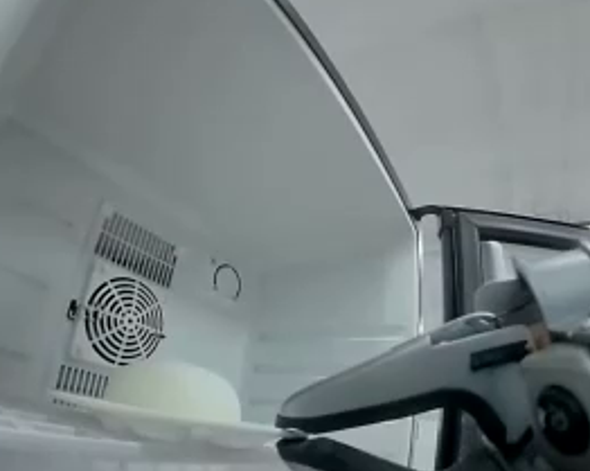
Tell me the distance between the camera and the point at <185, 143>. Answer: ~10.9 inches.
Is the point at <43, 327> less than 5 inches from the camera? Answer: No.
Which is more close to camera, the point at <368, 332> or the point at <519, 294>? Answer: The point at <519, 294>.
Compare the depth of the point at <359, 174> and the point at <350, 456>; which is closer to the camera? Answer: The point at <350, 456>.
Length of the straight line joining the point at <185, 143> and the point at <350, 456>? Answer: ~10.0 inches.
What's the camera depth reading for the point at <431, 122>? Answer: ~11.1 inches.
